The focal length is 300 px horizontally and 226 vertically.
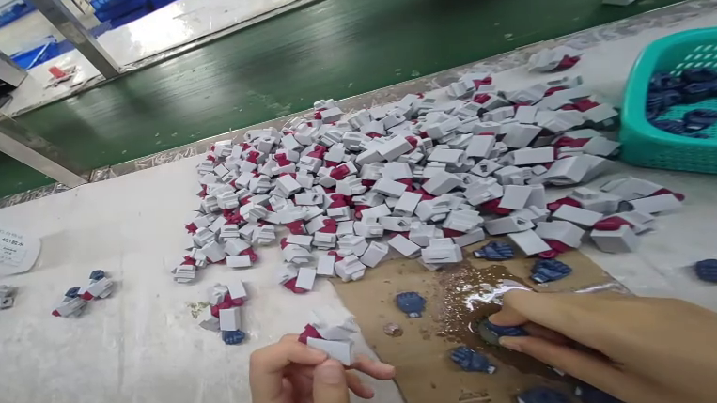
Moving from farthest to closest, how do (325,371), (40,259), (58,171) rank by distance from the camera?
(58,171), (40,259), (325,371)

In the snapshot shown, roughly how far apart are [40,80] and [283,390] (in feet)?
4.008

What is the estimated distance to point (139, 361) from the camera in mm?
215

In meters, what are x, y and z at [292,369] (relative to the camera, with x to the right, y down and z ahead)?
(-0.038, 0.140, 0.175)

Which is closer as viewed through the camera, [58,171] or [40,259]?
[40,259]

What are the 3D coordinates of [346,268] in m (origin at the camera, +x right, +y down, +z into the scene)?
(-0.010, 0.075, 0.261)

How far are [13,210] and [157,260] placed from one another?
1.173 ft

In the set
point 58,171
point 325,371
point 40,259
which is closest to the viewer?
point 325,371

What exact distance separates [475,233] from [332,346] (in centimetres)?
17.5

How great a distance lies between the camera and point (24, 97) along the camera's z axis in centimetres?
60.7

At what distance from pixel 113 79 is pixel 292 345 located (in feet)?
2.756

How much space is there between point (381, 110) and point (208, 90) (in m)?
4.899

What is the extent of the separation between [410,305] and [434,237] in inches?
2.83

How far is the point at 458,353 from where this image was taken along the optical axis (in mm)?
235

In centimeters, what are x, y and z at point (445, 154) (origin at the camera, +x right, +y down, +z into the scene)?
(6.7, -5.2, 31.5)

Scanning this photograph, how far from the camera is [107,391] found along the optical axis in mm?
195

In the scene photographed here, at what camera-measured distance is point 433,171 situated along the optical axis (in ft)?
1.011

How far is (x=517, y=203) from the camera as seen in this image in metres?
0.292

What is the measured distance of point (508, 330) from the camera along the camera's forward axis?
0.238m

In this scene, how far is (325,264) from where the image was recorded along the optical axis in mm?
272

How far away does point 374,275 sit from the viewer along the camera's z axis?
27.6 cm

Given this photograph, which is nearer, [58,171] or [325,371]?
[325,371]
